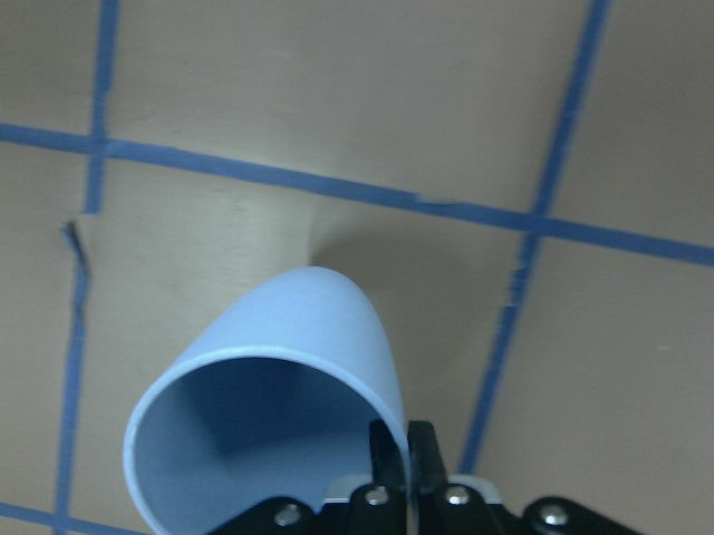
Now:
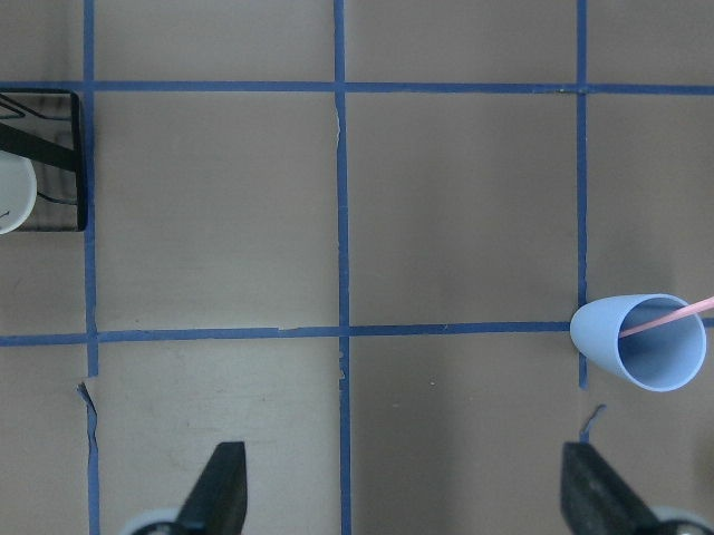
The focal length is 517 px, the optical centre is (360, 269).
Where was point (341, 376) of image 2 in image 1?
[510, 301]
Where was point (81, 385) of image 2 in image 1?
[71, 224]
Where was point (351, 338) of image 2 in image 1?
[544, 239]
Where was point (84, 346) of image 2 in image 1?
[83, 159]
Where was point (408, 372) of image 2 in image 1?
[629, 322]
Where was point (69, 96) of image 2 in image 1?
out of view
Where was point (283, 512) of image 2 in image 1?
hidden
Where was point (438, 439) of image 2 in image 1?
[647, 443]
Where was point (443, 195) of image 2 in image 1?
out of view
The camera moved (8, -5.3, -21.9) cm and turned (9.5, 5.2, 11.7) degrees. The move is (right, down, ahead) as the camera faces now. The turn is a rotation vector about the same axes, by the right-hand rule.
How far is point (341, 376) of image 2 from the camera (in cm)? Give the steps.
In image 1: (510, 301)
Lens distortion: small
Without the rotation = (510, 301) rotated by (-9.5, -5.2, -11.7) degrees = (475, 360)
Shift in x = 475 - 341 = 134 px
Pixels from centre = 475 - 360 = 115 px
Depth = (focal length * move right - pixels from centre * move ahead) / shift = (517 * 8 - 115 * (-21.9)) / 134 = (4136 - (-2518.5)) / 134 = 6654.5 / 134 = 49.7 cm
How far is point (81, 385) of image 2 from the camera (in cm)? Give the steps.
In image 1: (71, 224)
Lens distortion: small
Without the rotation = (71, 224) rotated by (-9.5, -5.2, -11.7) degrees = (9, 378)
Shift in x = 9 - 81 = -72 px
Pixels from centre = 9 - 360 = -351 px
Depth = (focal length * move right - pixels from centre * move ahead) / shift = (517 * 8 - (-351) * (-21.9)) / (-72) = (4136 - 7686.9) / (-72) = -3550.9 / (-72) = 49.3 cm
